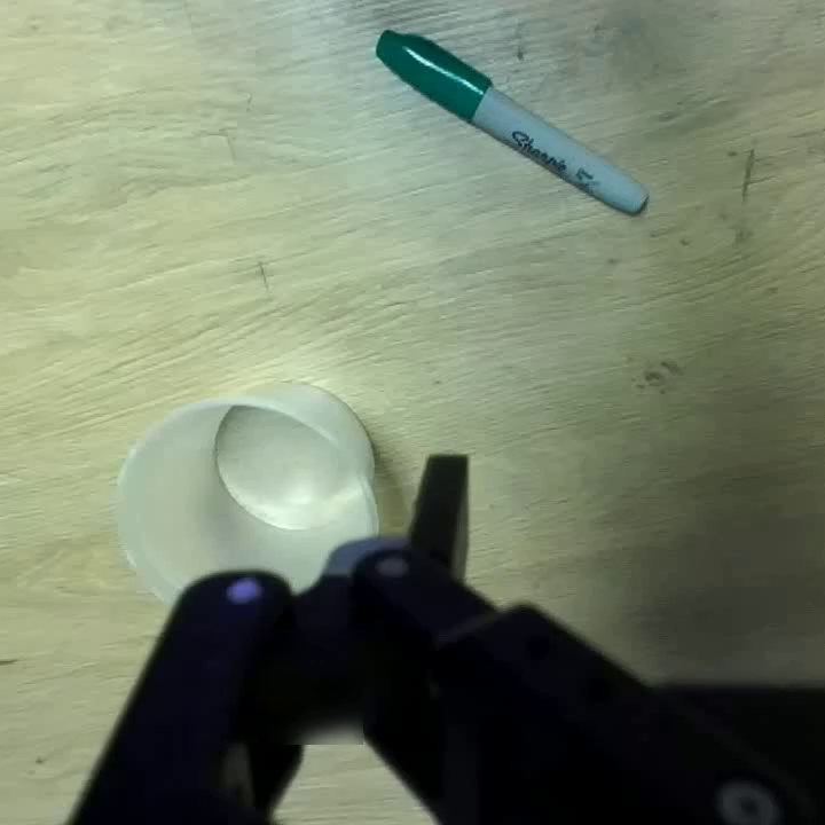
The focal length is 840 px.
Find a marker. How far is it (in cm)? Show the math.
Pixel: (427, 67)
Edge pixels: (381, 37), (643, 206)
Size in pixels = √((643 − 381)² + (206 − 37)²) = 312 px
Actual size ≈ 13.9 cm
Depth = focal length × actual size / size in pixels = 840 × 13.9 / 312 = 37.4 cm
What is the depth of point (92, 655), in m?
0.487
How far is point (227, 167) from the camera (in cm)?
39.9
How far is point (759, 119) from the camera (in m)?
0.389
